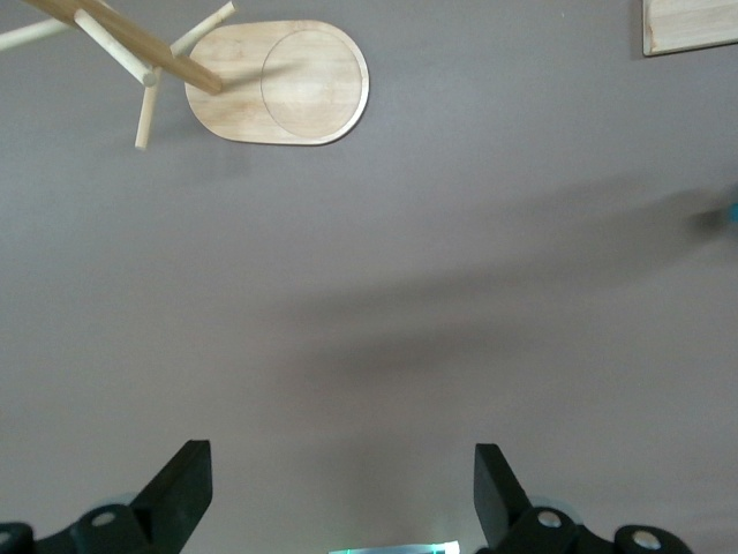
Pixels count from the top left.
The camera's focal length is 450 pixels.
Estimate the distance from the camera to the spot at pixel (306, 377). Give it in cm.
61.0 centimeters
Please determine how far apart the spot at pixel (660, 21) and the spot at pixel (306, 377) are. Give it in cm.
58.9 centimeters
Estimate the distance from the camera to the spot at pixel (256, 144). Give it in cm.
54.7 centimeters
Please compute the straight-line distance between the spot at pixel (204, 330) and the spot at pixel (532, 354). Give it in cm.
43.8 centimeters
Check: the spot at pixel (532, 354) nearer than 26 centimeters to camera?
no
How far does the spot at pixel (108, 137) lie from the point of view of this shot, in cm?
55.4 centimeters
